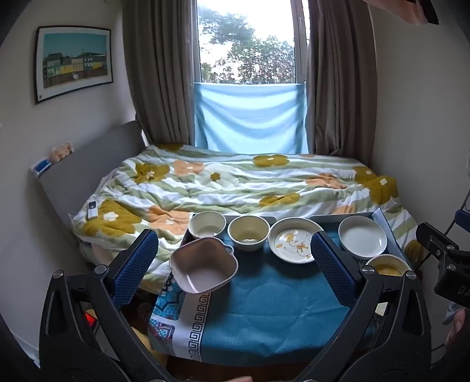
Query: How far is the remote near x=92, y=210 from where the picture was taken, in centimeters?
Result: ~70.2cm
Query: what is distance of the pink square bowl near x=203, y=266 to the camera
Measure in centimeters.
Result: ~43.8cm
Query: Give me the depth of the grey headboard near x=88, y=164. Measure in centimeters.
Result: ~86.4cm
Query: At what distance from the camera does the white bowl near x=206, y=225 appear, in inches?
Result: ~21.3in
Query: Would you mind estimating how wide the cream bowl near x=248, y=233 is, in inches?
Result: ~4.4in
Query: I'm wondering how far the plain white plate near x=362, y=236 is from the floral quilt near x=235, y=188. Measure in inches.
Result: ~29.4in
